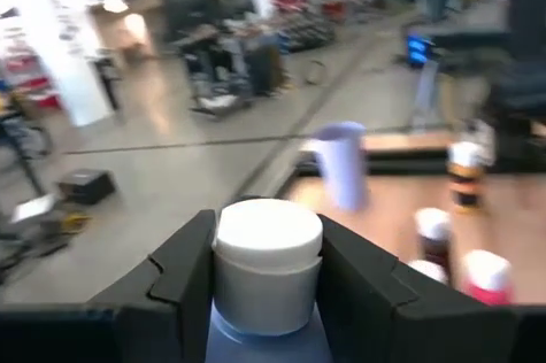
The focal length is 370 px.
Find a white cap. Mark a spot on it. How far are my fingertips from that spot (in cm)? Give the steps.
Where the fingertips would meet: pixel (262, 228), depth ~ 11.0 cm
White cap: pixel (489, 268), depth ~ 31.2 cm
Ahead = object depth - fingertip depth = 31.2 - 11.0 = 20.2 cm
Right of the fingertips ~ 21.1 cm
Down from the fingertips ~ 7.0 cm
Distance = sqrt(ahead**2 + right**2 + down**2) = sqrt(20.2**2 + 21.1**2 + 7.0**2) = 30.0 cm
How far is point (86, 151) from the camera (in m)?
4.80
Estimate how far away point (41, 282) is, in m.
2.34
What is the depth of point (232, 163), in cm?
316.0
